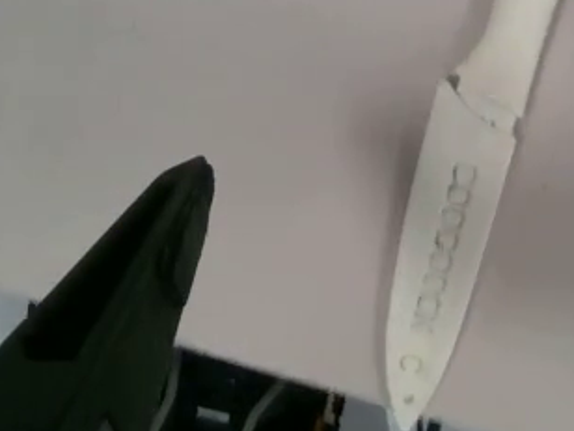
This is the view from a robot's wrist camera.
In this image, the depth of the knife at pixel (466, 221) is roughly 17.0 centimetres.
Straight-line distance, pixel (560, 114) to the knife at pixel (466, 221): 4.0 centimetres.
The camera's distance to pixel (19, 187) comes out to 20.0 centimetres.
The real-world distance between pixel (19, 140) and pixel (259, 96) is approximately 7.4 centimetres.
The estimated distance from pixel (451, 277) to pixel (241, 8) is 9.7 centimetres.
Depth-wise, of pixel (19, 140) and pixel (560, 114), the nearer is pixel (560, 114).
The actual distance between pixel (19, 187) and pixel (136, 125) is close to 4.3 centimetres.
The camera is separated from pixel (259, 96) by 17.6 centimetres.
